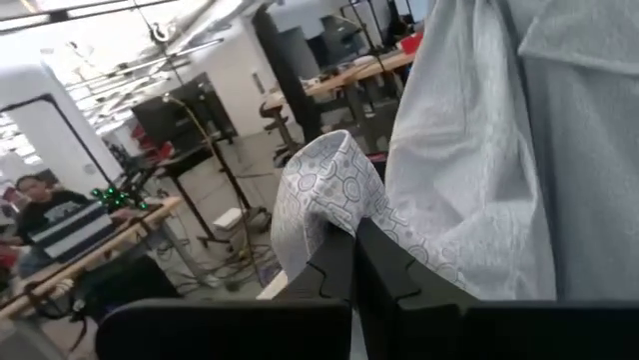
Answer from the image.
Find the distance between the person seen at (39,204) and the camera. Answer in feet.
6.4 ft
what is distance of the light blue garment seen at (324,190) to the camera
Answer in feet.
0.3 ft
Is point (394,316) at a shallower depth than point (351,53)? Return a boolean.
true
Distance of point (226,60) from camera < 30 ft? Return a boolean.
true
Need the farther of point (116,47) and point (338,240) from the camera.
point (116,47)
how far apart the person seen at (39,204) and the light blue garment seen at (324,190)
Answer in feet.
8.3 ft
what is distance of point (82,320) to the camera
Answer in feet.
6.8 ft
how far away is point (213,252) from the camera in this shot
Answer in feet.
9.6 ft
